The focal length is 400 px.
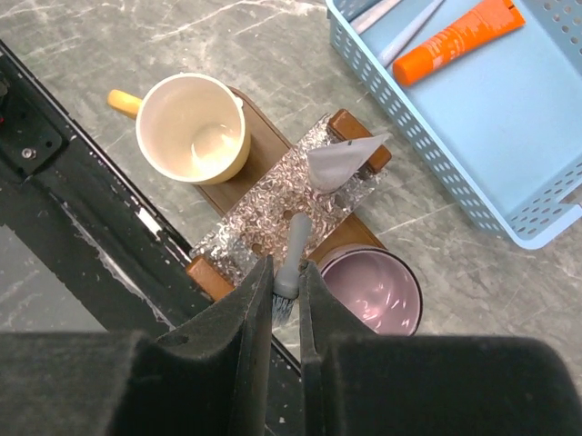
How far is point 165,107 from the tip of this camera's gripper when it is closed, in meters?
0.220

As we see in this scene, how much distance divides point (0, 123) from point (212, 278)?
0.292 meters

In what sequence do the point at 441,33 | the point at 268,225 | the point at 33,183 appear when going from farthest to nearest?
1. the point at 33,183
2. the point at 441,33
3. the point at 268,225

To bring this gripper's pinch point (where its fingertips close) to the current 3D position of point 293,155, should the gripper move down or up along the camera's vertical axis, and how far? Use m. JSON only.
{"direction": "up", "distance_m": 0.071}

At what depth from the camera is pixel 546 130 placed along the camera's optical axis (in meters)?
0.416

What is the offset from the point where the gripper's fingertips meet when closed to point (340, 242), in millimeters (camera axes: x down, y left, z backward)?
(6, -52, -247)

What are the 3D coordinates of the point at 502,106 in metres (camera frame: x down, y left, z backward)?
(-0.120, -0.228, -0.416)

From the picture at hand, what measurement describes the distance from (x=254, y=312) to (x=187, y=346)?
2.5 centimetres

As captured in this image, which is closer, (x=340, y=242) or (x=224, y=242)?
(x=224, y=242)

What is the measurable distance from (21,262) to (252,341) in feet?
1.430

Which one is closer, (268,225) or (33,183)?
(268,225)

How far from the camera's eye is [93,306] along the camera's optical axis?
42.3 cm

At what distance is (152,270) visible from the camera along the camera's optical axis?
16.70 inches

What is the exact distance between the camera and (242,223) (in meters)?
0.340

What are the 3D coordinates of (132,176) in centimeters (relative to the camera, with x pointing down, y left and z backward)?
(-4.4, 16.9, -42.5)

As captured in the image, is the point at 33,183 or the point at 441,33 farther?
the point at 33,183

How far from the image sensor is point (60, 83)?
42.5 cm

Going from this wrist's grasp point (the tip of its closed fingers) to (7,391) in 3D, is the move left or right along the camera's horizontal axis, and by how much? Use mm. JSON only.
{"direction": "left", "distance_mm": 21}

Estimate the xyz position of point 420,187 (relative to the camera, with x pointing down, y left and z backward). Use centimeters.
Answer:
(-3.3, -14.0, -42.1)

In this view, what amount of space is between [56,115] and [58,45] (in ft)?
0.248

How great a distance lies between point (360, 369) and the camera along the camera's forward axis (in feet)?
0.104

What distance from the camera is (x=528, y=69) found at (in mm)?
415

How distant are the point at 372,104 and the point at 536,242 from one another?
0.209 metres

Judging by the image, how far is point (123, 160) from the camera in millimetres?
425

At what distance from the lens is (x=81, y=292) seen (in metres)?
0.423

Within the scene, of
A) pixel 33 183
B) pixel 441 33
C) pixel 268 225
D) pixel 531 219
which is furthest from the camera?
pixel 33 183

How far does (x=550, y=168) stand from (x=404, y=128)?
169 millimetres
